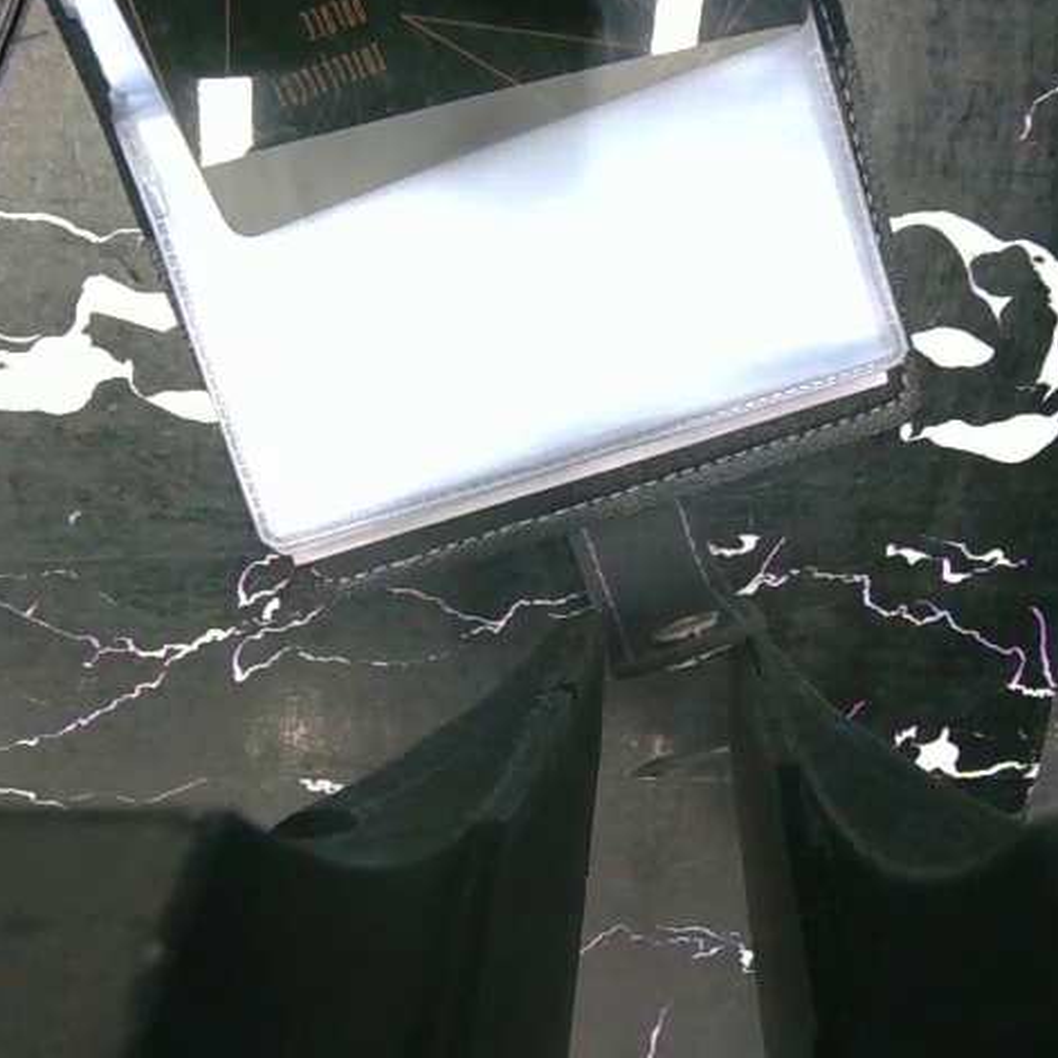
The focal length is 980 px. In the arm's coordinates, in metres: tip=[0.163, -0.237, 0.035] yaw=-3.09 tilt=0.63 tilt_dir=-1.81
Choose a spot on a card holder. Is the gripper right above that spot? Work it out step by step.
Card holder: pixel (542, 322)
Spot straight below the gripper: (642, 610)
Offset right in the picture ≈ -0.017 m
Offset up in the picture ≈ 0.048 m
Picture right, in the arm's axes = (cos(yaw), sin(yaw)) = (cos(-3.09), sin(-3.09)) = (-0.999, -0.052)
Picture up, in the arm's axes = (-sin(yaw), cos(yaw)) = (0.052, -0.999)
Move = offset right · picture right + offset up · picture up = -0.017 · (-0.999, -0.052) + 0.048 · (0.052, -0.999) = (0.019, -0.047) m
Target = tip + move = (0.163, -0.237) + (0.019, -0.047) = (0.182, -0.284) m
Distance to move = √(0.019² + (-0.047)²) = 0.051 m
Lined up (within 0.02 m)? 0.051 ≥ 0.02, so no
